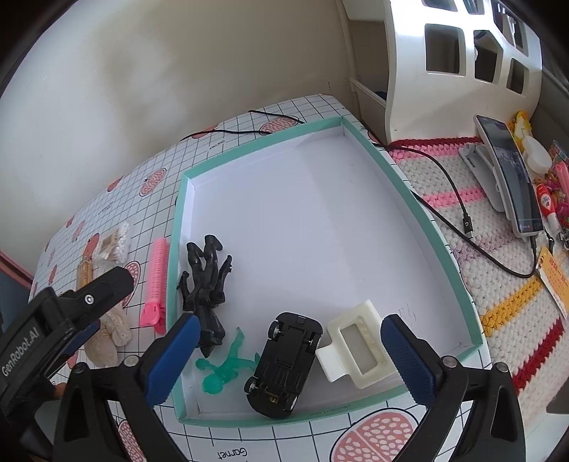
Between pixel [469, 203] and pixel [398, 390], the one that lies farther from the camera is pixel [469, 203].
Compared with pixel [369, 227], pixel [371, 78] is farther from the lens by 178 millimeters.
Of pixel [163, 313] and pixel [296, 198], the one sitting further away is pixel [296, 198].
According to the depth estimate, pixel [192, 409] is 140 millimeters from the camera.
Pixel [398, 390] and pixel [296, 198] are 199 millimeters apart.
